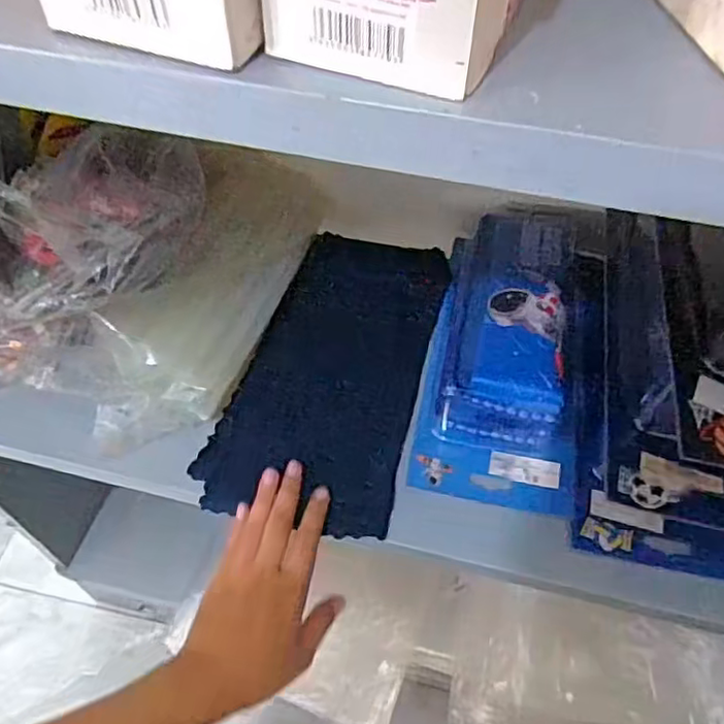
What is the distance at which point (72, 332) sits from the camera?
462mm

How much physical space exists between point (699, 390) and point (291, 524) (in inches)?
10.49

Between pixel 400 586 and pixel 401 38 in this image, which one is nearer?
pixel 401 38

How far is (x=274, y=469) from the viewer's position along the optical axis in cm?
46.9

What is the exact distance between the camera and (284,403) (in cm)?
52.4

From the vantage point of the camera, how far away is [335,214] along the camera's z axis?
0.611 meters

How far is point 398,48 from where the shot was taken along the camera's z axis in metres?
0.168

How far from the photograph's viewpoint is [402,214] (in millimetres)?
618

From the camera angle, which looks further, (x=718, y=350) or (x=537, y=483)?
(x=537, y=483)

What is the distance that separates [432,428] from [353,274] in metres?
0.173

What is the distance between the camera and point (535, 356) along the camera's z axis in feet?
1.528

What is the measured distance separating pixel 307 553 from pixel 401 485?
0.281ft

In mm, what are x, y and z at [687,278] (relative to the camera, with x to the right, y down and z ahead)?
(207, -53, 413)

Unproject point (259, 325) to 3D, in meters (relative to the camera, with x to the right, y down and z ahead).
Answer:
(-0.086, -0.031, 0.542)

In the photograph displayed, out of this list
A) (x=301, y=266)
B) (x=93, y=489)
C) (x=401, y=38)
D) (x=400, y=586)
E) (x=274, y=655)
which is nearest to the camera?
(x=401, y=38)

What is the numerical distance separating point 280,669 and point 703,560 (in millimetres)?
297

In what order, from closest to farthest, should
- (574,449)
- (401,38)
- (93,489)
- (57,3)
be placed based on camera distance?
1. (401,38)
2. (57,3)
3. (574,449)
4. (93,489)

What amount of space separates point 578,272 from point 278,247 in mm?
255

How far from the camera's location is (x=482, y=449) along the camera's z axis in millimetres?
483

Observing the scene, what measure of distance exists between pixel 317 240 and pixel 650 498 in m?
0.361

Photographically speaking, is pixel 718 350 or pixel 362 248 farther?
pixel 362 248

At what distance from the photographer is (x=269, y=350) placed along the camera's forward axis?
0.549 metres

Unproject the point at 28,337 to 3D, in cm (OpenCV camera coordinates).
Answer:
(-23.6, -1.7, 45.8)
